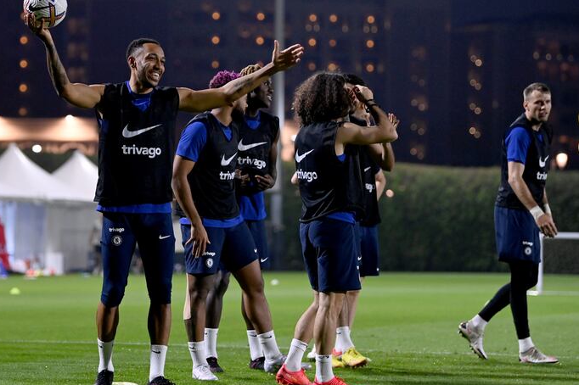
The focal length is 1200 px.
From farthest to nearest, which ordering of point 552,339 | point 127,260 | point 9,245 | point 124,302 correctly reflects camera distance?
point 9,245
point 124,302
point 552,339
point 127,260

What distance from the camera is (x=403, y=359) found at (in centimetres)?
1029

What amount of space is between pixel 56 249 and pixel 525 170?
2851 centimetres

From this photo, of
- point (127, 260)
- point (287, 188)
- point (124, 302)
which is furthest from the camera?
point (287, 188)

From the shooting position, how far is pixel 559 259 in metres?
32.5

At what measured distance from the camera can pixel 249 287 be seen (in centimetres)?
903

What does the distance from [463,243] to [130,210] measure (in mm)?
35772

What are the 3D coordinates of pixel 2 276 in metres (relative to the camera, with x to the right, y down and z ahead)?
(-7.78, 2.27, 32.63)

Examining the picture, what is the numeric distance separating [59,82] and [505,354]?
219 inches

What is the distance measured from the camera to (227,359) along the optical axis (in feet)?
33.5

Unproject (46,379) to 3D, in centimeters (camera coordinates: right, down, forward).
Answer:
(-172, 133, 852)

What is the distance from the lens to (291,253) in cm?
4298

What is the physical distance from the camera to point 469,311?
18.3 m

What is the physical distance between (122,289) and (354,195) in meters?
1.67

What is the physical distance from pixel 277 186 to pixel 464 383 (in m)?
30.9

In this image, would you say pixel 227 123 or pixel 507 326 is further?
pixel 507 326

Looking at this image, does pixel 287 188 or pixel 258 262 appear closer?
pixel 258 262

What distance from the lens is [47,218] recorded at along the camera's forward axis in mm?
36871

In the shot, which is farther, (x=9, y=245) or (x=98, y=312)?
(x=9, y=245)

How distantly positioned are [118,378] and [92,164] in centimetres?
3734

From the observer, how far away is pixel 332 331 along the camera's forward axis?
26.2ft

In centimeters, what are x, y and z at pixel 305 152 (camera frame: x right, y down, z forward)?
(11, -27, 819)

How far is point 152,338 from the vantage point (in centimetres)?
786
